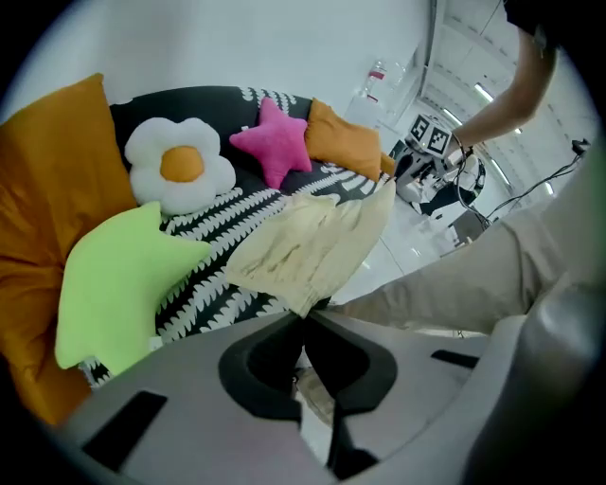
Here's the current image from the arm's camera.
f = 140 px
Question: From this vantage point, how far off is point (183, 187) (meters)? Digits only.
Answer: 0.307

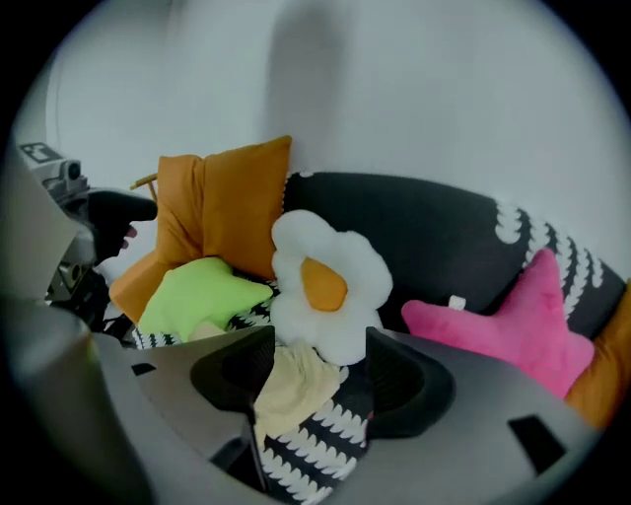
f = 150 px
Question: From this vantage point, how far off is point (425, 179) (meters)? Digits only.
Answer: 0.215

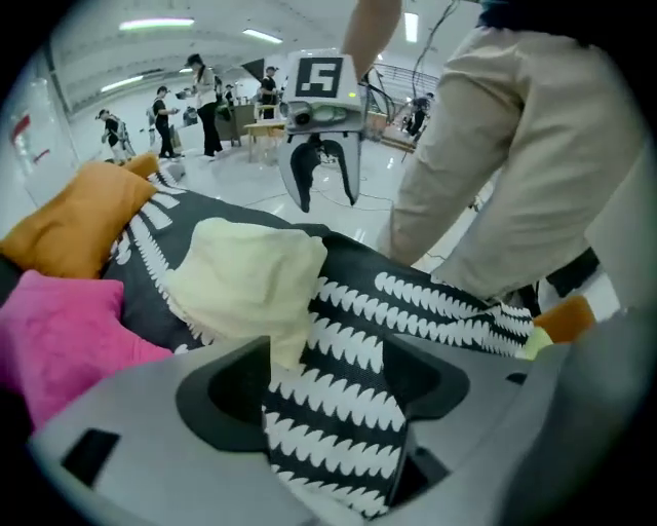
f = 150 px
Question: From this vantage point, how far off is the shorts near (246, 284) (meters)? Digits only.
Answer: 0.177

